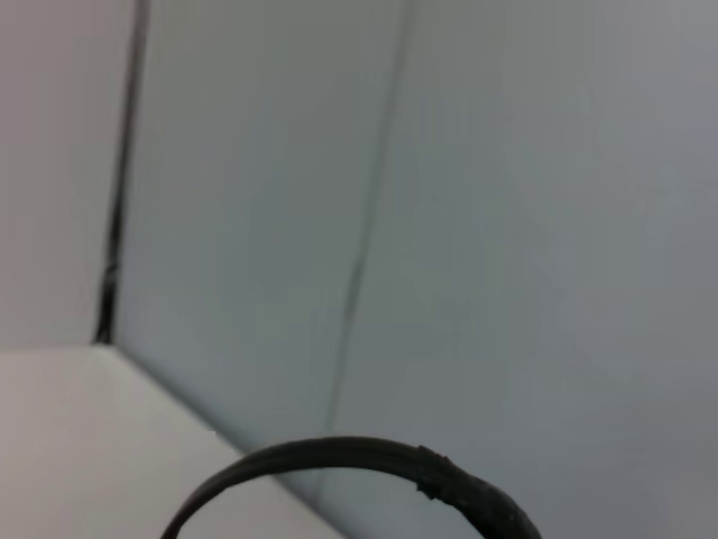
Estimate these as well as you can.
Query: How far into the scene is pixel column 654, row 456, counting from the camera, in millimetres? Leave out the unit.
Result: 357
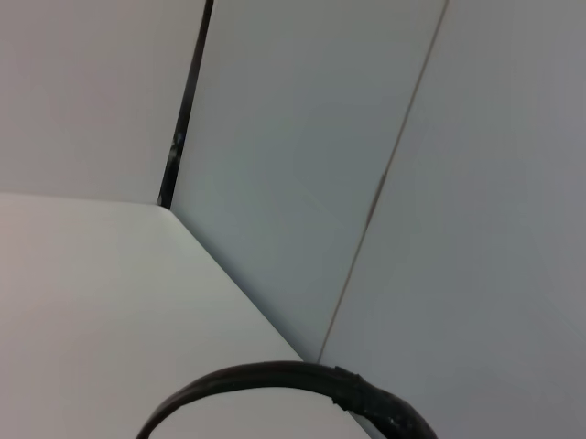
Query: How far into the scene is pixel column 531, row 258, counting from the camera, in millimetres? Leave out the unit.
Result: 373
